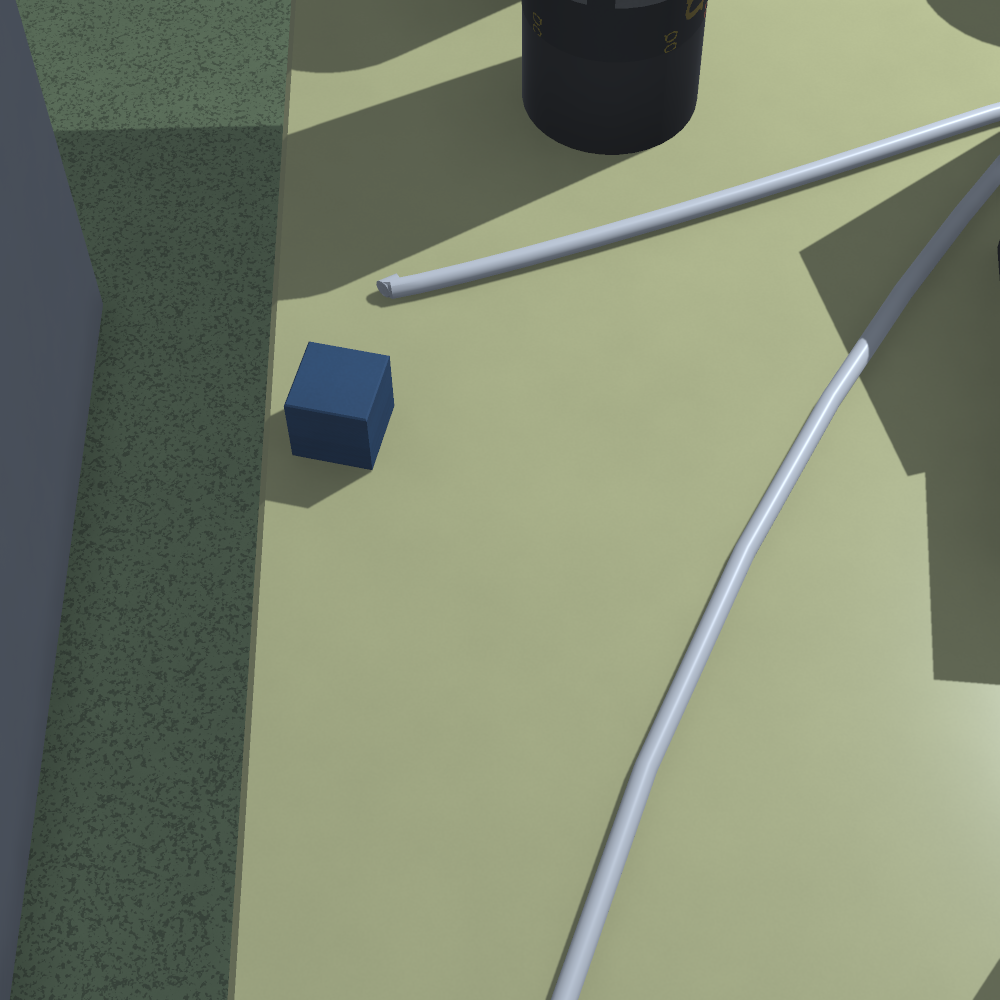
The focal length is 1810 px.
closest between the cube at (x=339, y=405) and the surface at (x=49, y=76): The cube at (x=339, y=405).
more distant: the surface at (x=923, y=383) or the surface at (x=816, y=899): The surface at (x=923, y=383).
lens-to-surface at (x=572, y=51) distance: 571 mm.
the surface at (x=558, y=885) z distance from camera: 456 mm.
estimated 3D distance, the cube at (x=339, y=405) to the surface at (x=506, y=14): 202 mm.
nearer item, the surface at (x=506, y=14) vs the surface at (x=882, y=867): The surface at (x=882, y=867).
